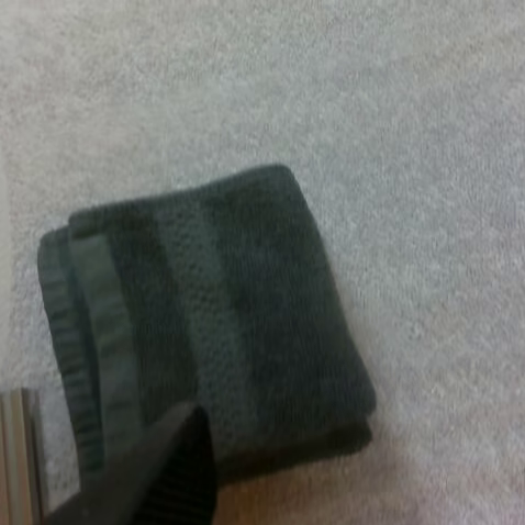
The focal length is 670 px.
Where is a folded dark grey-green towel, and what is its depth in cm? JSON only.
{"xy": [203, 317], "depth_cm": 32.7}
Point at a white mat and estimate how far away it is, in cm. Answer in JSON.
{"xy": [502, 165], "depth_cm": 37.3}
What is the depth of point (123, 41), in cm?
42.0
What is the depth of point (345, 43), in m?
0.40
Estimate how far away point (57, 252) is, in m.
0.35
